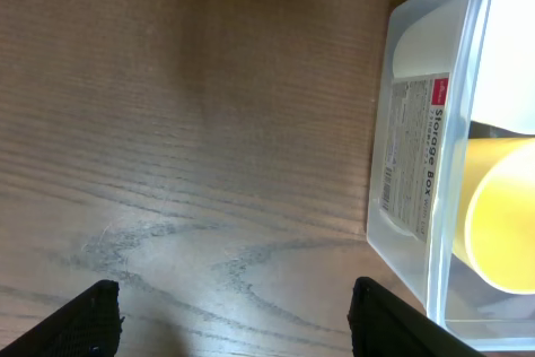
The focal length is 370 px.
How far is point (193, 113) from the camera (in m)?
0.239
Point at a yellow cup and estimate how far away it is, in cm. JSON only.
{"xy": [519, 244], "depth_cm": 19.6}
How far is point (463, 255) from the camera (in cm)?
17.9
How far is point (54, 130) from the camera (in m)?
0.234
